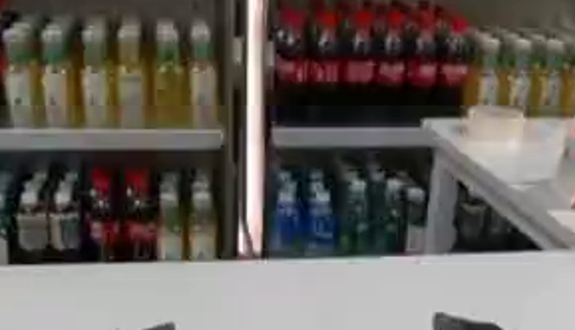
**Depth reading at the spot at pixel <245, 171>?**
roughly 1.30 metres

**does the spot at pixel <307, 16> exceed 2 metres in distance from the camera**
no

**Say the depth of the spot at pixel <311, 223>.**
roughly 1.44 metres

